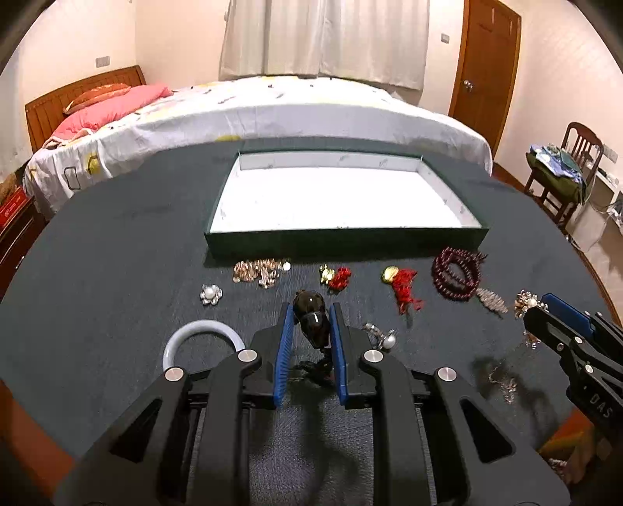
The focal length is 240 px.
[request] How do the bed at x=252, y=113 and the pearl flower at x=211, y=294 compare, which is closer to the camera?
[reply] the pearl flower
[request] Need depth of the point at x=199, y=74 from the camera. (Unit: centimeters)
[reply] 146 cm
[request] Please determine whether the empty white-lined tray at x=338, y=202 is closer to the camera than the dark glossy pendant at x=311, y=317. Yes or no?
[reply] no
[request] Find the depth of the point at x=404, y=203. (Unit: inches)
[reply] 13 in
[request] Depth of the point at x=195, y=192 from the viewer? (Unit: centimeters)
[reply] 33 cm
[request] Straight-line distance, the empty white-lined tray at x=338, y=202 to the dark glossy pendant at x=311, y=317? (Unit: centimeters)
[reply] 22 cm
